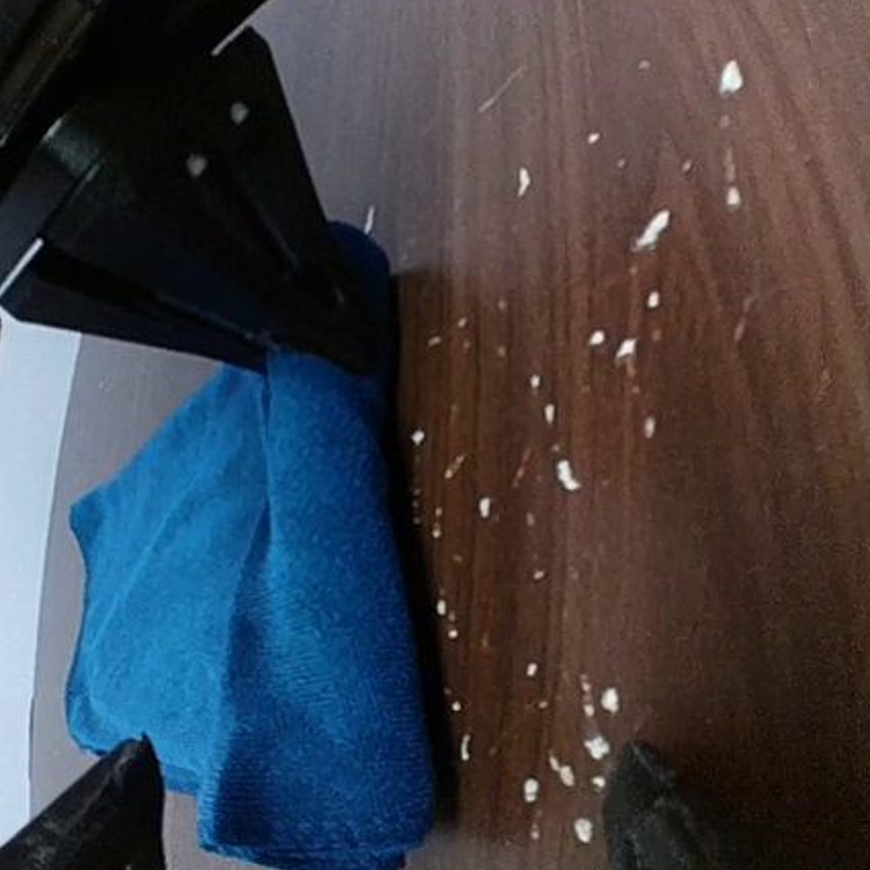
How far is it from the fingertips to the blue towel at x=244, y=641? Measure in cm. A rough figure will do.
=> 5 cm
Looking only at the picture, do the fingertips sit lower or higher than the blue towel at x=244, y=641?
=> lower
